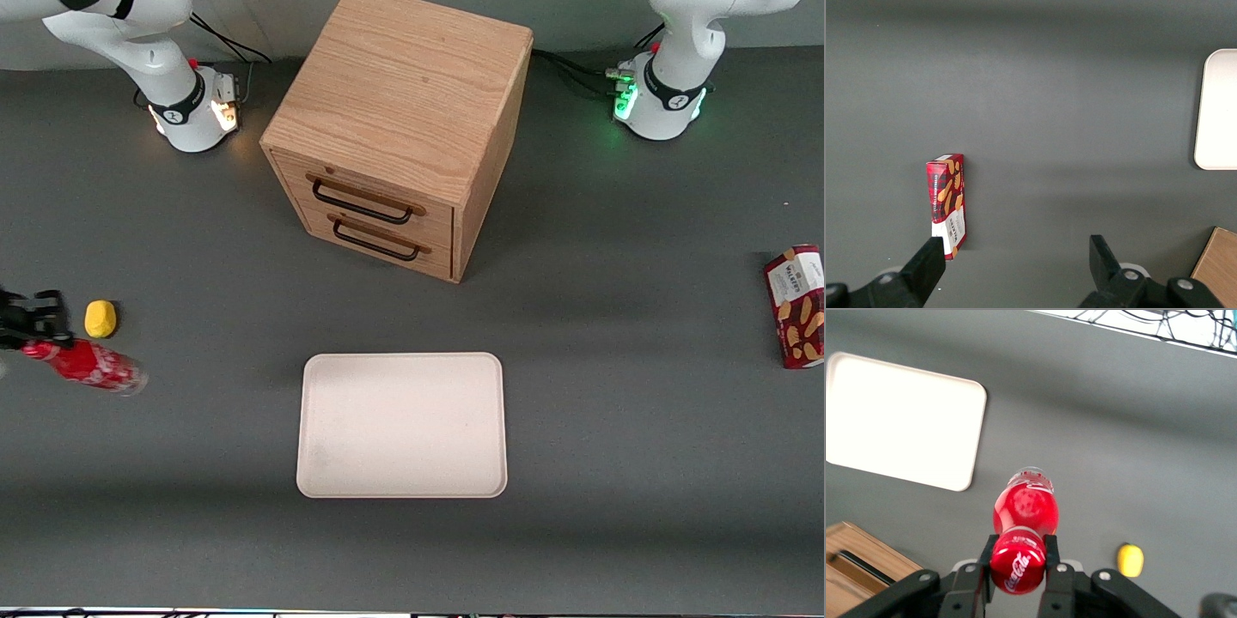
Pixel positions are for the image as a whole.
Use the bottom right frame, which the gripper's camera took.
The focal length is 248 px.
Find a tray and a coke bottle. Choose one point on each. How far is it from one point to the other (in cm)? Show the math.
Tray: at (903, 419), depth ≈ 58.9 cm
Coke bottle: at (1026, 509), depth ≈ 16.2 cm
Offset in the image plane ≈ 33.8 cm
Depth offset = 58.9 - 16.2 = 42.7 cm
Total distance = sqrt(offset in the image plane^2 + depth offset^2) = sqrt(33.8^2 + 42.7^2) = 54.5 cm
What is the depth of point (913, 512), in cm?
62.0
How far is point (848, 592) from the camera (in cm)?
47.5
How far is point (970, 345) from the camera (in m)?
0.565
